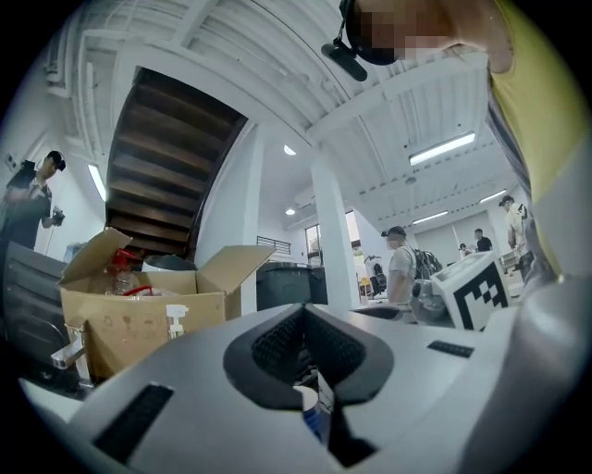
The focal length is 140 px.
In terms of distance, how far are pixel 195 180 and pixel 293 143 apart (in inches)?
49.33

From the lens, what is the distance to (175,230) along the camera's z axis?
1.62 metres

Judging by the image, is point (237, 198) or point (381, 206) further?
point (381, 206)

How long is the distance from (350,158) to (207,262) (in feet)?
7.46

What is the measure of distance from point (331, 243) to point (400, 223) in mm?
3975

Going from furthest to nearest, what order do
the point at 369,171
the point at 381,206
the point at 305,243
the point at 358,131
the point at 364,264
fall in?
1. the point at 305,243
2. the point at 364,264
3. the point at 381,206
4. the point at 369,171
5. the point at 358,131

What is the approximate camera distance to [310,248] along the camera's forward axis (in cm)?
759.6

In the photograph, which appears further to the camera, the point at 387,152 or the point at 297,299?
the point at 387,152

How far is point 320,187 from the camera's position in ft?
5.24

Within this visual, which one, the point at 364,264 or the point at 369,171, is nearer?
the point at 369,171

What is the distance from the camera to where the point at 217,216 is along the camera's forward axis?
130.2 centimetres

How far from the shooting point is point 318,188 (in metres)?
1.61

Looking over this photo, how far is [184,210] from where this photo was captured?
154.2cm

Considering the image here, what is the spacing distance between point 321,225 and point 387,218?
12.395 feet

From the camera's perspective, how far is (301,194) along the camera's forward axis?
241.35 inches

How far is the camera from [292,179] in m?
5.22

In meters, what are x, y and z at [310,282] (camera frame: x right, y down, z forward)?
(0.127, 0.490, 1.430)

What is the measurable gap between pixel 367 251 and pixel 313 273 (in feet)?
16.80

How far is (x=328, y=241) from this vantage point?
137.9 centimetres

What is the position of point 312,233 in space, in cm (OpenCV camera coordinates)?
(77.3, -15.2, 772.6)

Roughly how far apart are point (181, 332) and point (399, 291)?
5.258 ft

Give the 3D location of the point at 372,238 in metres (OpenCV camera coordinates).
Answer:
(3.223, 0.083, 5.678)

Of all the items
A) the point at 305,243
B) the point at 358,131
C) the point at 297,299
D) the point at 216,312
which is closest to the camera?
the point at 216,312
